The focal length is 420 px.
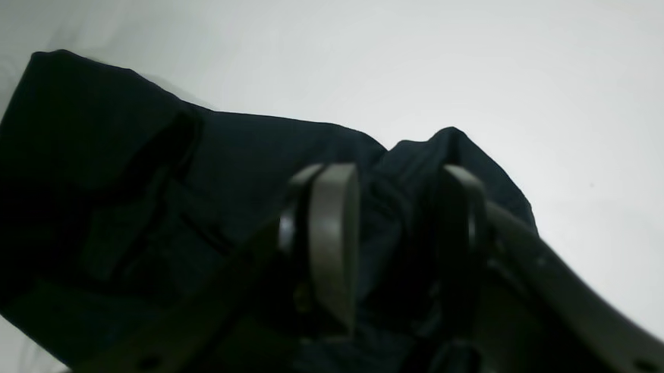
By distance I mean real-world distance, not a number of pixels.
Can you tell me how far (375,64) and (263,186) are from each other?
110 millimetres

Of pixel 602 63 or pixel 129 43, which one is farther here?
pixel 129 43

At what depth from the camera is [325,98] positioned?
29.5cm

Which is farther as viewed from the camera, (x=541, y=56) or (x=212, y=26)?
(x=212, y=26)

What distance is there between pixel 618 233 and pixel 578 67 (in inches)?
3.88

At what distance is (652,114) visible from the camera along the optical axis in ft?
0.668

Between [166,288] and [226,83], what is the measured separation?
0.156 meters

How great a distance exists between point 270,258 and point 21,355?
37.6 cm

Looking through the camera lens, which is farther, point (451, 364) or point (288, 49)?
point (288, 49)

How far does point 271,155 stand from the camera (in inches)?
10.79

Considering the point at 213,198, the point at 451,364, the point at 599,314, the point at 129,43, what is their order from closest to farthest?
the point at 599,314
the point at 451,364
the point at 213,198
the point at 129,43

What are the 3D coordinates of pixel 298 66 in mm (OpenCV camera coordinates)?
(-22, -86, 312)

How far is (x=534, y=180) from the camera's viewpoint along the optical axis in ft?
0.728

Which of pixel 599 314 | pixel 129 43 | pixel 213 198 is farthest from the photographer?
pixel 129 43

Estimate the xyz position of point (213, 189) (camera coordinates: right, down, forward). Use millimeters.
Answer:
(-75, 3, 284)

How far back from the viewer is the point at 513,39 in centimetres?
24.8

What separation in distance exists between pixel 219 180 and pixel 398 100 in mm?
127

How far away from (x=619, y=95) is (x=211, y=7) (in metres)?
0.310

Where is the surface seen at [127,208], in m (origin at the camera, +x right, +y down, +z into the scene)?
(-0.141, 0.017, 0.313)

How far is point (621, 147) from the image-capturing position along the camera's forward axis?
20.6cm

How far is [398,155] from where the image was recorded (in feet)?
0.803

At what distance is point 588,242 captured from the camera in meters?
0.202

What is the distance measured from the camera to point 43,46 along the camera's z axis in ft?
1.466
